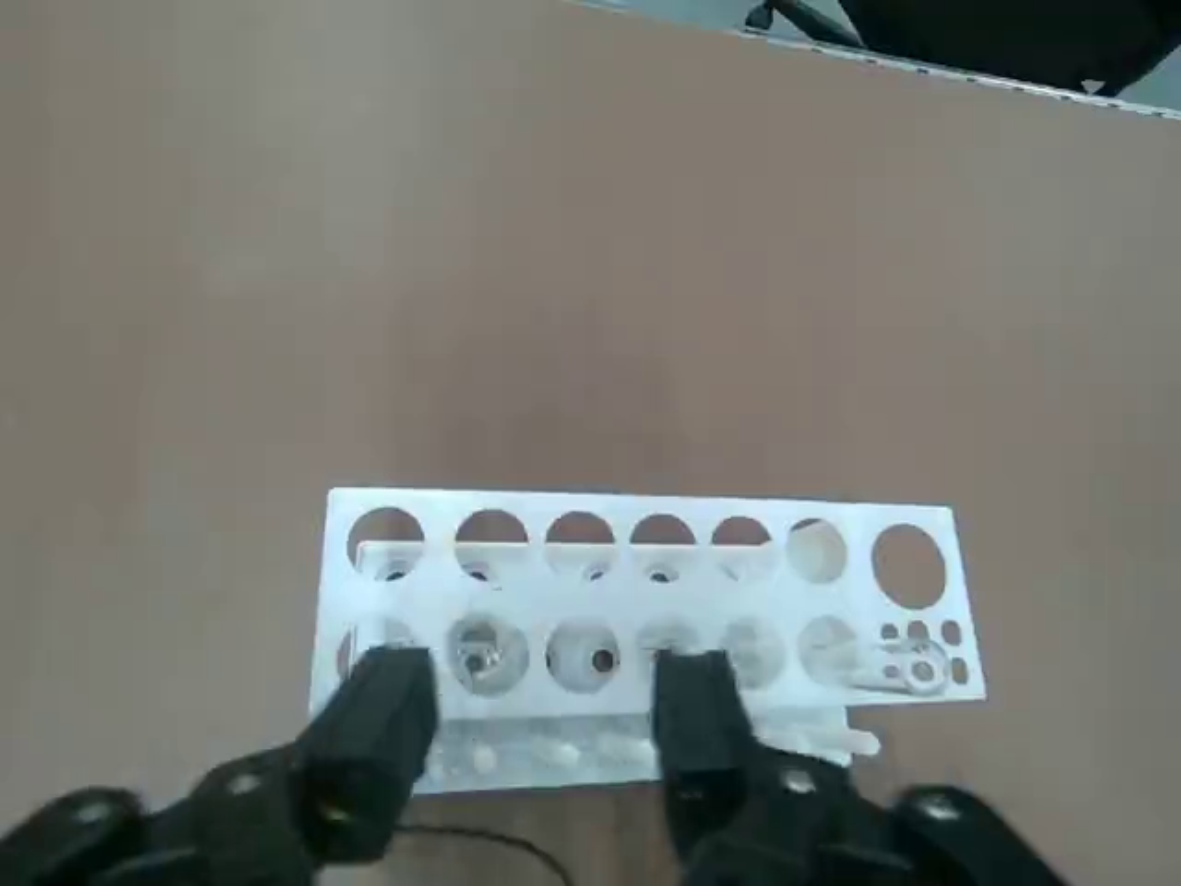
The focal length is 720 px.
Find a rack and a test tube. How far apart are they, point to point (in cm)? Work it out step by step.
Rack: at (646, 554), depth ~ 23.7 cm
Test tube: at (478, 650), depth ~ 21.3 cm
Offset across the image ~ 5.8 cm
Depth offset = 23.7 - 21.3 = 2.4 cm
Total distance = sqrt(offset across the image**2 + depth offset**2) = sqrt(5.8**2 + 2.4**2) = 6.3 cm
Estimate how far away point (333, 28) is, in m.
0.380
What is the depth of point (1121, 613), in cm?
38.4
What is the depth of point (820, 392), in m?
0.382
